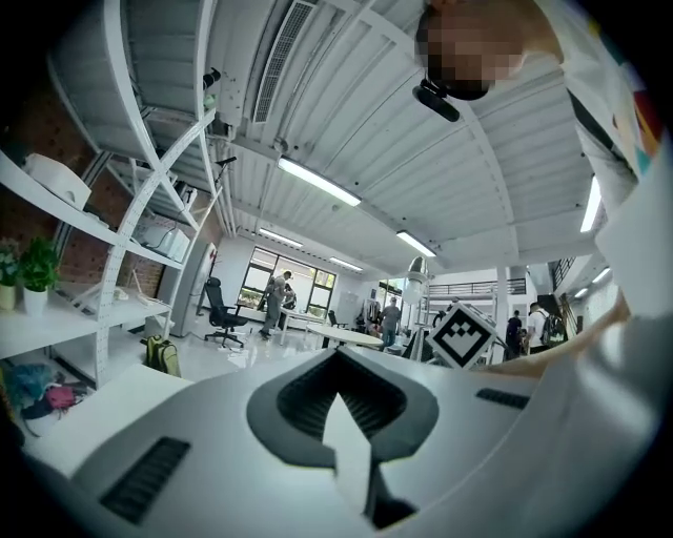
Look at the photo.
est. distance the spot at pixel column 439, row 192 to the spot at pixel column 250, row 223 (m) = 4.44
farther of the spot at pixel column 357, row 284 and the spot at pixel column 413, row 208 = spot at pixel column 357, row 284
more distant: the spot at pixel column 250, row 223 or the spot at pixel column 439, row 192 = spot at pixel column 250, row 223
lens-to-spot at pixel column 340, row 214 distance (m) = 3.07
the spot at pixel column 380, row 238 camera distance (m) = 3.56
the spot at pixel column 369, row 176 depth estimate (m) = 2.02
the spot at pixel column 413, row 208 / the spot at pixel column 369, row 176 distance (m) = 0.98
